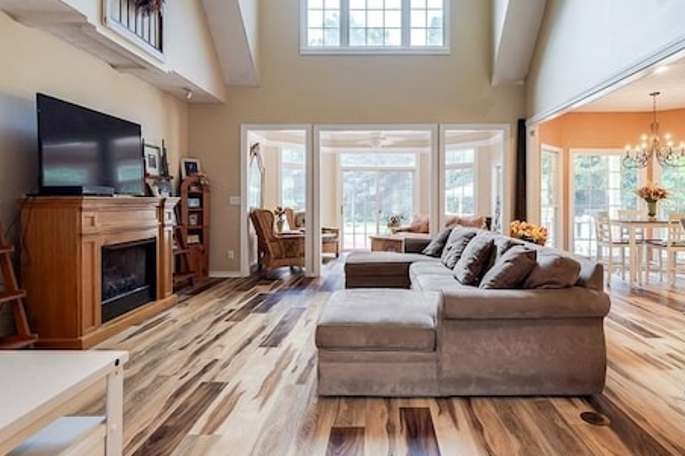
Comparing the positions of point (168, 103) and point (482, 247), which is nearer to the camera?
point (482, 247)

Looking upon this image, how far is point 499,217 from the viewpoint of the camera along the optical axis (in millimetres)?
7358

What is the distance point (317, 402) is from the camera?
278cm

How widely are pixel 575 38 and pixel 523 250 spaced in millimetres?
3241

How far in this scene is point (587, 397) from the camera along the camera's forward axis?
8.93ft

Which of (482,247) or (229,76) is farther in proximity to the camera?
(229,76)

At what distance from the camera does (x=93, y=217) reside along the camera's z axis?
3875 millimetres

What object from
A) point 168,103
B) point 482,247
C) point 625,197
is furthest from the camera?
point 625,197

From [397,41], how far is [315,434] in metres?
5.78

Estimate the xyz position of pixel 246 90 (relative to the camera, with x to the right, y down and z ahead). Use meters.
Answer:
(-1.35, -1.97, 6.83)

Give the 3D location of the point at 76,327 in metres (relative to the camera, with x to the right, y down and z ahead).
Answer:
(-1.97, 0.74, 3.76)

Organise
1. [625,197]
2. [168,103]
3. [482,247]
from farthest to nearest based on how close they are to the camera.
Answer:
[625,197], [168,103], [482,247]

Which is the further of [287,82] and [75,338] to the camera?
[287,82]

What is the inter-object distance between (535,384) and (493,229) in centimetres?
509

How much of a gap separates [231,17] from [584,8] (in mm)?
4094

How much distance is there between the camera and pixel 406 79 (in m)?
6.68

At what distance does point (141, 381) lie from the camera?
10.2ft

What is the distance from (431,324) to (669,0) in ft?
9.46

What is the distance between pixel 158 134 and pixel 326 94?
7.52 ft

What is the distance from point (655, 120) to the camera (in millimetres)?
7241

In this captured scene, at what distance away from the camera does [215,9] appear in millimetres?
5888

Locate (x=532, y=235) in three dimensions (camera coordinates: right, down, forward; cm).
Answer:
(206, 8, 501)

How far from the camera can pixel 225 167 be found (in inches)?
273
